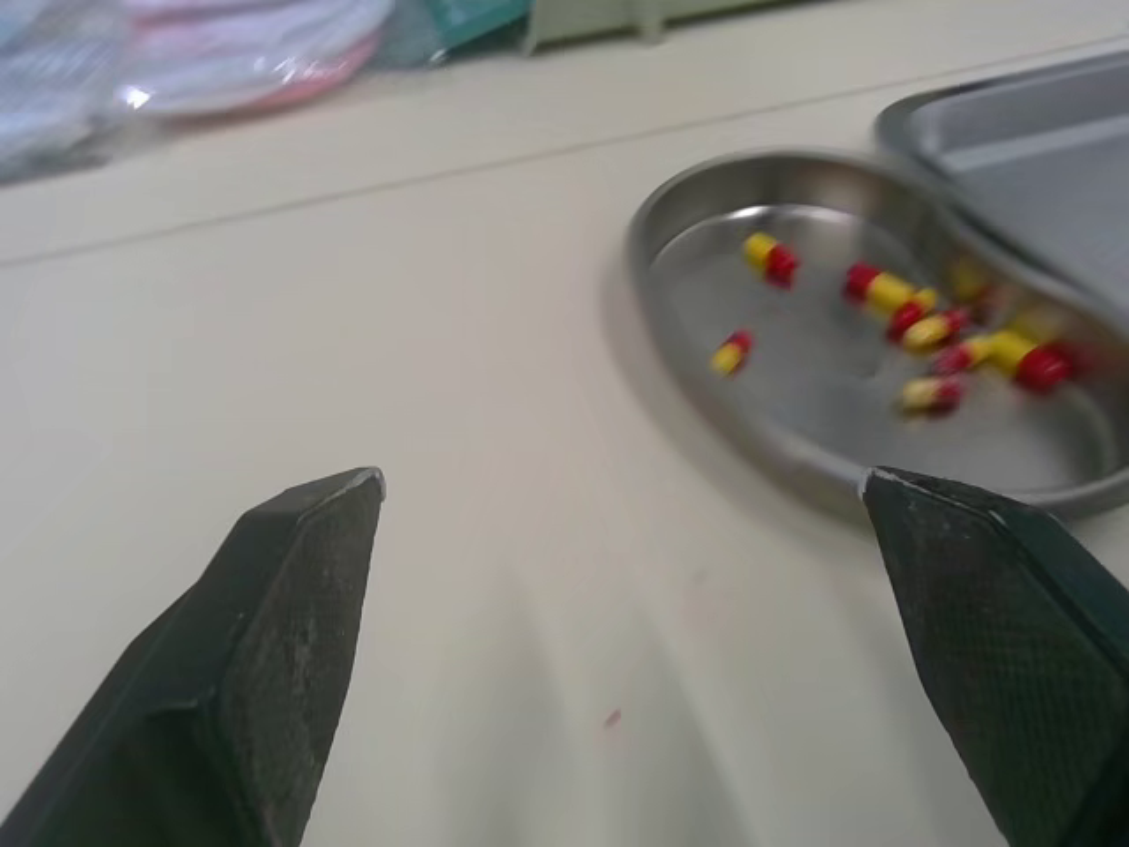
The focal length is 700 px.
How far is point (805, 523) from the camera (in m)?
0.165
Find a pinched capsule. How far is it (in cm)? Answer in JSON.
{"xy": [766, 254], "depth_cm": 23.6}
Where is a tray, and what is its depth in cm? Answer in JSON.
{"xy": [808, 410], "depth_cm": 19.6}
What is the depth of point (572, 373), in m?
0.207
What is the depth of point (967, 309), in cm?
21.6
